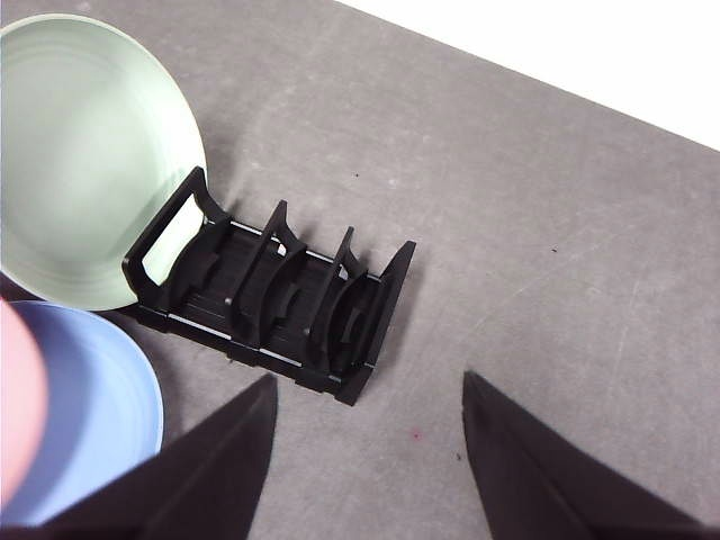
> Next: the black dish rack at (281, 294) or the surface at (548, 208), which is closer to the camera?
the black dish rack at (281, 294)
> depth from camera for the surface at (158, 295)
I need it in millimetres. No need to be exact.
391 mm
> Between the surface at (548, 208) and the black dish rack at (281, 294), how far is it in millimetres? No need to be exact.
327 mm
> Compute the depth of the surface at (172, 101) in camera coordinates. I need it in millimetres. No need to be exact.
420 mm
